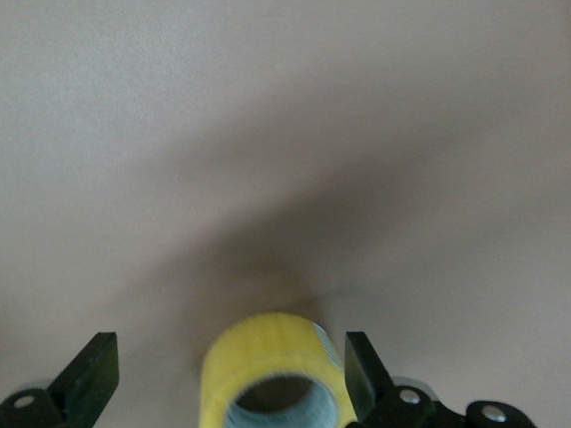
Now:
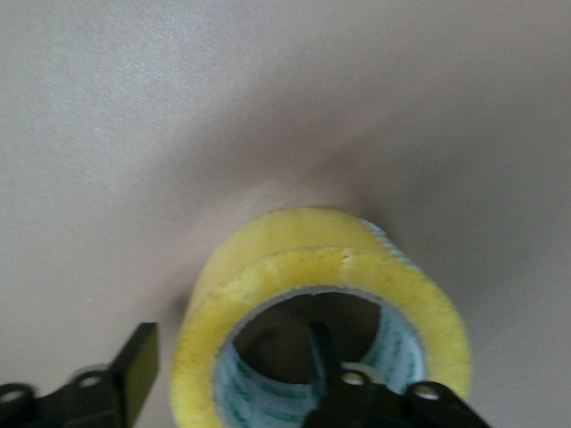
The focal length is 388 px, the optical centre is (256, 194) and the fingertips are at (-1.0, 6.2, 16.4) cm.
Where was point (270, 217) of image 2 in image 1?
[262, 321]
